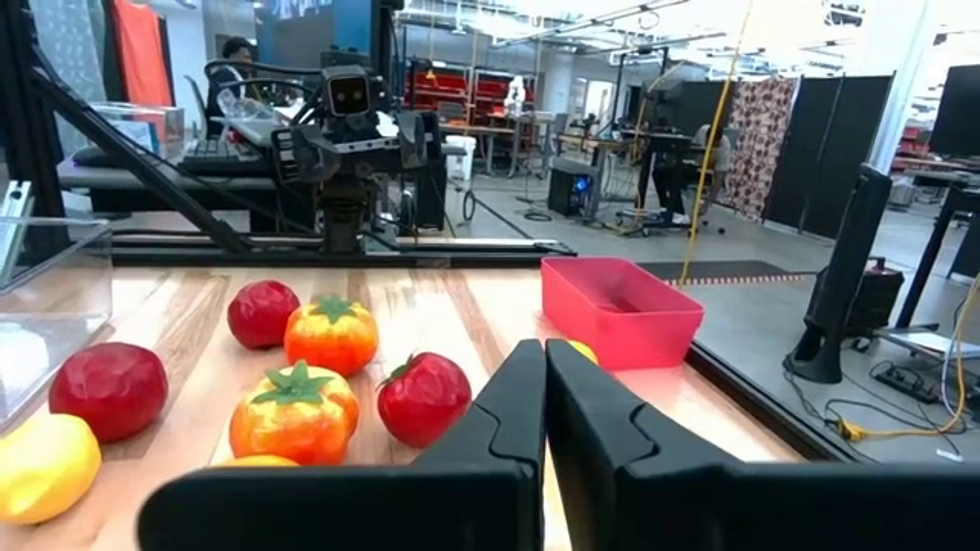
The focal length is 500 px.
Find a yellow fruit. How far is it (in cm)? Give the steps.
Location: (49, 450)
Edge pixels: (50, 415), (50, 518)
Span in the image = 518 - 415 = 103 px
Physical span: about 6.0 cm
Distance = focal length * physical span / span in the image = 500 * 6.0 / 103 = 29.1 cm
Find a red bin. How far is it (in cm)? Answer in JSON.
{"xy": [631, 323], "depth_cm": 49.1}
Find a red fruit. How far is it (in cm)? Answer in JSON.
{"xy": [107, 391], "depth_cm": 33.0}
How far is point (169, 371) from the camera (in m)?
0.44
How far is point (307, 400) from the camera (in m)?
0.32
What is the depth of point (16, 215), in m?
0.57
